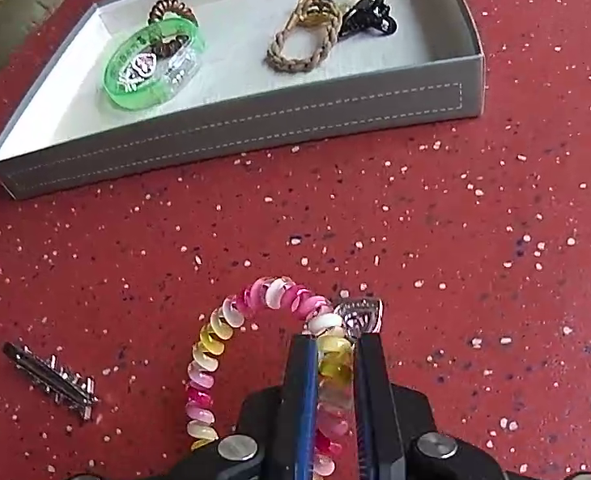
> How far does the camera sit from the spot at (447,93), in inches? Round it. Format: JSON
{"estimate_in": 9}
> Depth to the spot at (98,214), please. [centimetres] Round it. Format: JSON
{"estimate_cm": 26}
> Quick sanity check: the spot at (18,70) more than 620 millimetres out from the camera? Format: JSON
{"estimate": false}
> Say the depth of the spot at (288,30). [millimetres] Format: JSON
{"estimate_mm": 303}
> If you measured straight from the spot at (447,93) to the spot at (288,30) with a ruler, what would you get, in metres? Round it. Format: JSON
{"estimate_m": 0.13}
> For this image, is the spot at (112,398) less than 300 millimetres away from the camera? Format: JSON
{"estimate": true}
